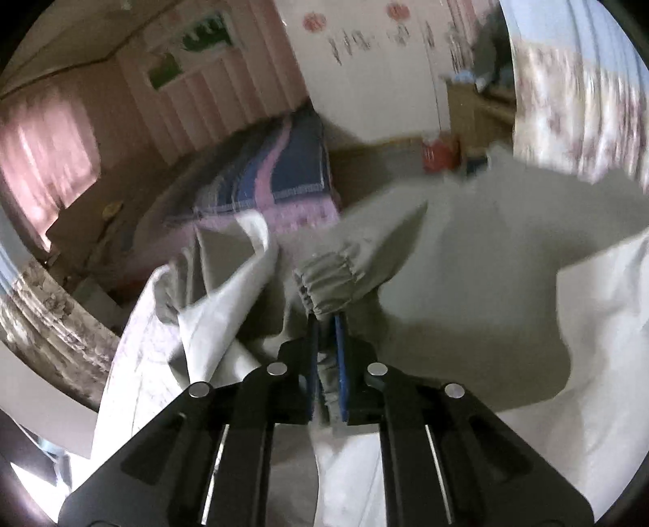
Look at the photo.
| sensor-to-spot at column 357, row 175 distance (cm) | 191.9 |
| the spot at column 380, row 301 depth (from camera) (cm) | 15.2 |
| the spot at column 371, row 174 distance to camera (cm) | 187.0 |
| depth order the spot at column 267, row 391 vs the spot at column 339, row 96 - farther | spot at column 339, row 96 |
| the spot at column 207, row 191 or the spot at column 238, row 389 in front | spot at column 238, row 389 |
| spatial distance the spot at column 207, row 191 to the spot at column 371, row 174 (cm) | 124.3 |
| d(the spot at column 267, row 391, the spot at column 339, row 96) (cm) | 236.4 |
